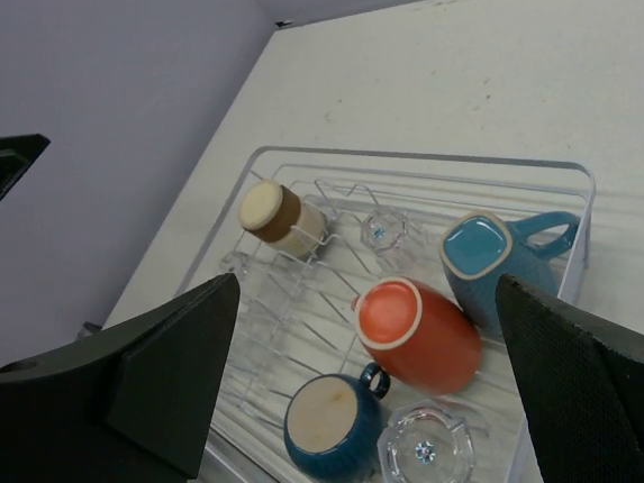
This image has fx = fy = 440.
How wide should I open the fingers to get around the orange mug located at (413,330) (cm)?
7.1 centimetres wide.
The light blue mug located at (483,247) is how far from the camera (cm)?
I'd say 30.9 centimetres.
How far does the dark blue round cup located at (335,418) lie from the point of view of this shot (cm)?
Estimated at 34.2 centimetres.
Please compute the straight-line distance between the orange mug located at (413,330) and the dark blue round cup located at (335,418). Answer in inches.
Roughly 4.0 inches in a straight line.
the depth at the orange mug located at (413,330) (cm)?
Roughly 30.8 centimetres.
